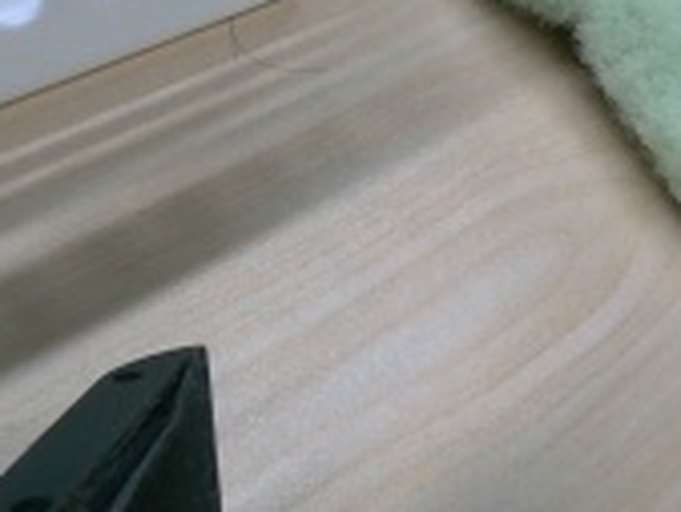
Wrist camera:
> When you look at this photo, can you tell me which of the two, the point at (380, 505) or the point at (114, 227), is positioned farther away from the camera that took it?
The point at (114, 227)
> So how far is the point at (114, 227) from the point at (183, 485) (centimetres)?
Approximately 6.7 centimetres
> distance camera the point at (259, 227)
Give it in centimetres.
Approximately 14.9 centimetres
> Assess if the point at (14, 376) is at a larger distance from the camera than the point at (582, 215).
No
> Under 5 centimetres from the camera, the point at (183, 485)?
No
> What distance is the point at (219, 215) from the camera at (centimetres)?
Approximately 14.9 centimetres
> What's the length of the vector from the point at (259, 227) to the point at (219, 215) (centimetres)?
Approximately 0.7 centimetres
